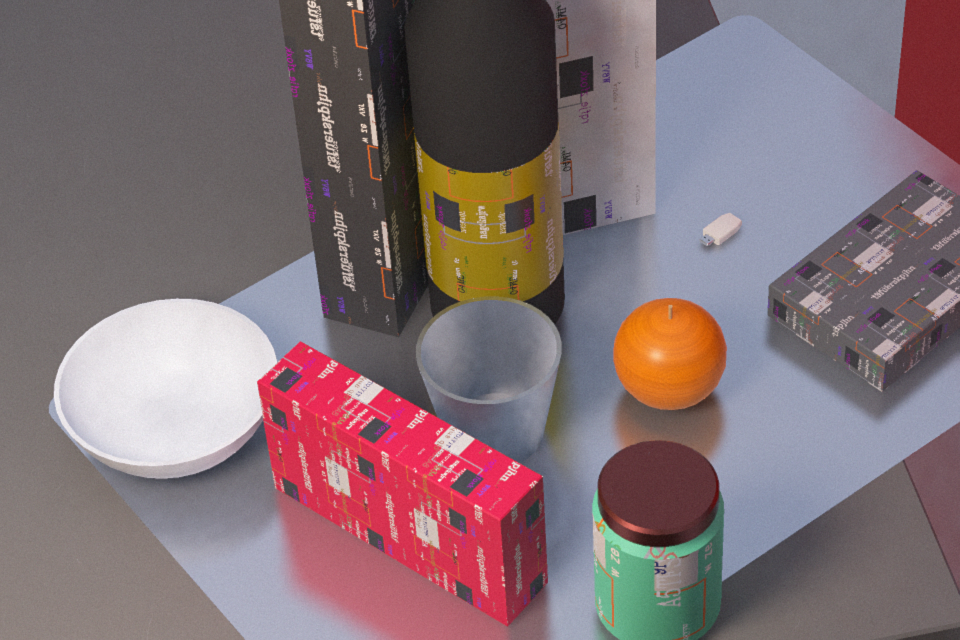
Question: What's the camera depth reading for the surface at (531, 37)? Round it. Tell me briefly.
Answer: About 1.4 meters from the camera.

Question: From where this photo was taken, how far away is the bowl at (164, 387)? Round it. Tell me briefly.
Answer: Estimated at 1.6 meters.

Question: 0.9 meters — is the plug at (720, 229) closer than that to the camera? Answer yes or no.
Answer: no

Question: Estimate depth: the box at (406, 482). Round it. Tell me briefly.
Answer: That's 1.4 meters.

Question: Using depth, how far is the surface at (505, 412) from the box at (406, 482)? Round it. Tell me briefly.
Answer: 0.1 meters

Question: How far into the scene is the surface at (522, 574), counting from the camera? Round it. Tell me briefly.
Answer: It's 1.4 meters away.

Question: Could you tell me how far apart the bowl at (164, 387) and the plug at (720, 229) really are? Round it. Tell me briefly.
Answer: About 0.4 meters apart.

Question: Check: the surface at (298, 613) nearer than 0.6 meters to camera? Answer yes or no.
Answer: no

